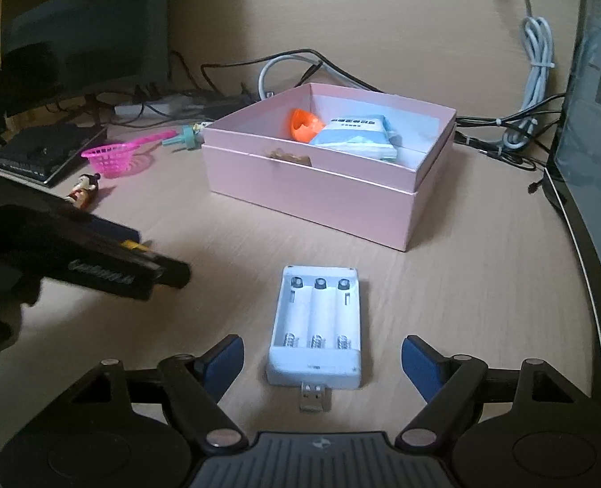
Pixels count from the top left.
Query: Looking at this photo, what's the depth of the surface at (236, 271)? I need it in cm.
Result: The depth is 24 cm.
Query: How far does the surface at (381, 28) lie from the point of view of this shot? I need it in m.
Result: That's 0.39 m.
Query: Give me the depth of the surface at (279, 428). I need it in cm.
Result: About 15 cm from the camera.
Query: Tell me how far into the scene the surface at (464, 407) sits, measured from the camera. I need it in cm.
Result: Approximately 6 cm.
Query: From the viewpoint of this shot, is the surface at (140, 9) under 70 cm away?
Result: yes
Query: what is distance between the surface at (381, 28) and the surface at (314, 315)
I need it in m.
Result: About 0.41 m, straight-line.
